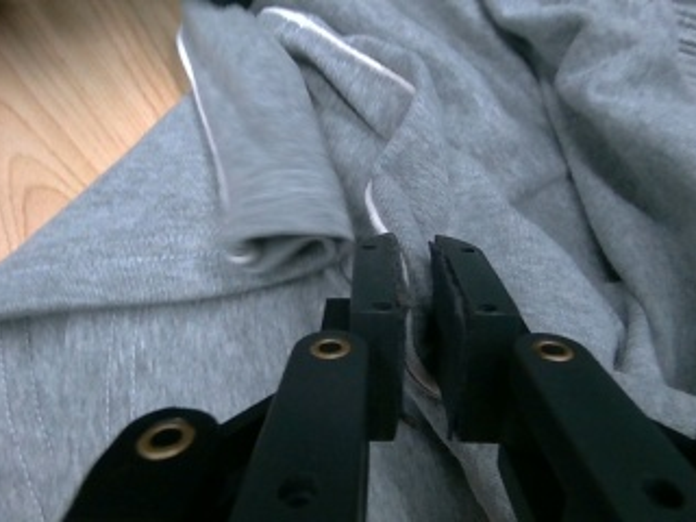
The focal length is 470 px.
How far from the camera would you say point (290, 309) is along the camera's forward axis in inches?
5.05

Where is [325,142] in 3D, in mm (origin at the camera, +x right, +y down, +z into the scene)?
(-7, -38, 153)

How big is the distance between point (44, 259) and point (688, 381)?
165mm

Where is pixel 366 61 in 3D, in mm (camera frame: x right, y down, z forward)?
(7, -69, 164)

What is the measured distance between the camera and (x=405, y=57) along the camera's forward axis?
0.536ft

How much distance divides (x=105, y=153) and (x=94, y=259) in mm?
56

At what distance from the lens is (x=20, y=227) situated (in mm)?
152

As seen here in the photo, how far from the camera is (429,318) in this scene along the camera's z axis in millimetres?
107

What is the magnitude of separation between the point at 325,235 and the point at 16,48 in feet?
0.505

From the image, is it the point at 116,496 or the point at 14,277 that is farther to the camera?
the point at 14,277

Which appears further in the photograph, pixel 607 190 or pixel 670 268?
pixel 607 190

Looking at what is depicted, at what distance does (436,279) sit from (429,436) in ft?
0.117

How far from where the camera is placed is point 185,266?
12.8cm

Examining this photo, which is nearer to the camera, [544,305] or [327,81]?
[544,305]

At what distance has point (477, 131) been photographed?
0.162 m

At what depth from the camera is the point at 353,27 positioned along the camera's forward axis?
0.580 feet

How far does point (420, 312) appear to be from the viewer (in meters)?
0.109

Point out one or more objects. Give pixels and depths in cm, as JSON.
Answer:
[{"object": "white drawcord", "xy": [377, 214], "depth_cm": 12.8}]
